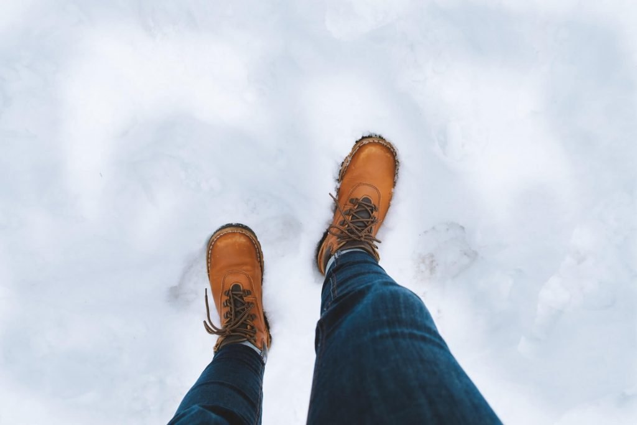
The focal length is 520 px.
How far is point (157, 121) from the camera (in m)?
0.81
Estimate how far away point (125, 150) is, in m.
0.81
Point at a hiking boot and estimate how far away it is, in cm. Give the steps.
Pixel: (361, 200)
Endpoints: (324, 273), (382, 138)
Size in the image = √((382 - 324)² + (273 - 138)²) = 147 px
True size ≈ 25.0 cm
Distance = focal length × true size / size in the image = 520 × 25.0 / 147 = 88.4 cm
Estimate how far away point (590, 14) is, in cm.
80.7
